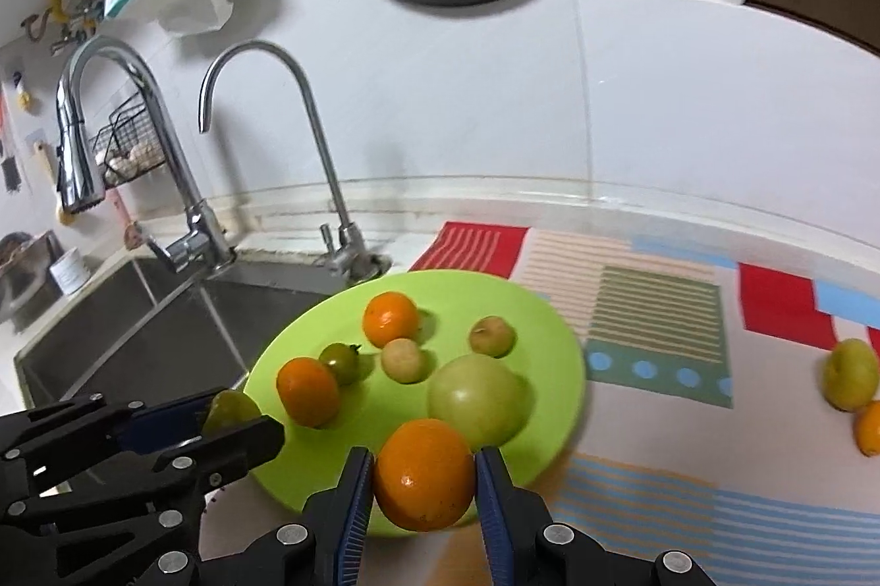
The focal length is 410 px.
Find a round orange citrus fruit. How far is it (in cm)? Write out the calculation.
Position in the image: (390, 315)
Endpoints: (362, 326), (417, 310)
Size in pixels = sqrt((417 - 362)^2 + (326 - 310)^2) = 57 px
True size ≈ 3.9 cm
Distance from the camera = focal length * true size / size in pixels = 410 * 3.9 / 57 = 28.1 cm
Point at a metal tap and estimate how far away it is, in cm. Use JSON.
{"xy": [214, 250], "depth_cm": 52.8}
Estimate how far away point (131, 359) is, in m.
0.421
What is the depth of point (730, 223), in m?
0.281
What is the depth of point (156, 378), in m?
0.379
